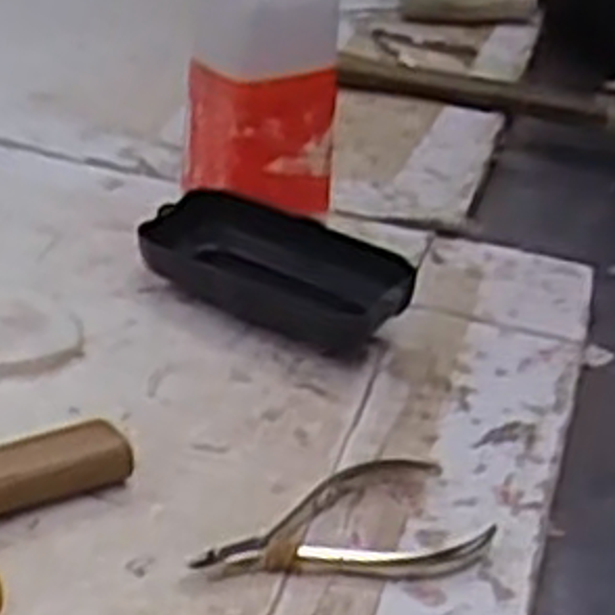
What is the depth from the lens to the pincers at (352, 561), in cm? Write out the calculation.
Edge pixels: (203, 552), (483, 552)
Real size parallel to the image plane ≈ 9.0 cm
Apparent size = 483 - 203 = 280 px
Focal length ≈ 1300 px
Distance = focal length × real size / apparent size = 1300 × 9.0 / 280 = 41.8 cm
